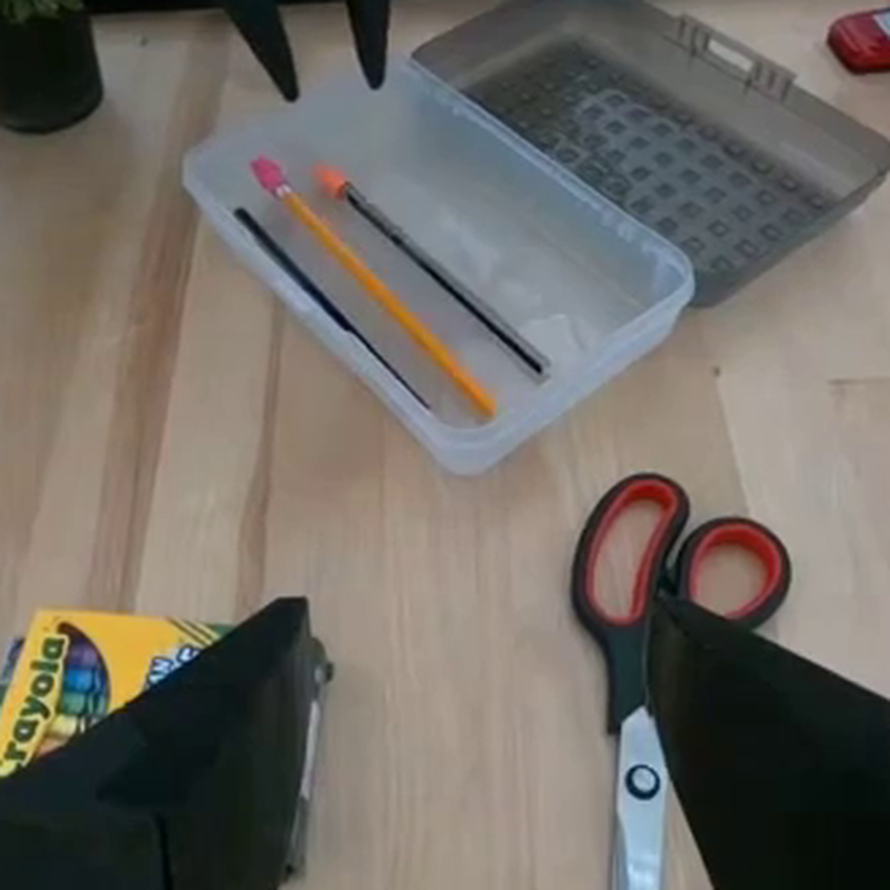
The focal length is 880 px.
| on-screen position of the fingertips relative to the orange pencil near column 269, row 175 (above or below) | Below |
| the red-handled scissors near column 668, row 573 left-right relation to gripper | Right |
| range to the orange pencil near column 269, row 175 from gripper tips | 37.8 centimeters |
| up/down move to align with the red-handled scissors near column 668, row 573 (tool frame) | Down: 8.9 centimeters |
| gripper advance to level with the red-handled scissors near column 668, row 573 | 19.2 centimeters |
